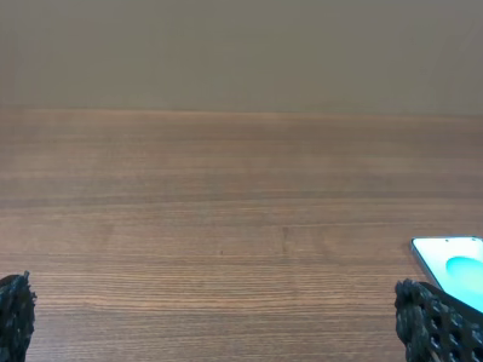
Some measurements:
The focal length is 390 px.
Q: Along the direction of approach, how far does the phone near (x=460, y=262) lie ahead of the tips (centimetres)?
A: Close to 19.8 centimetres.
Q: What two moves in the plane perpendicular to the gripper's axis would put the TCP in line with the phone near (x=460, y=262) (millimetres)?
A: You'd move 209 millimetres to the right and 160 millimetres down.
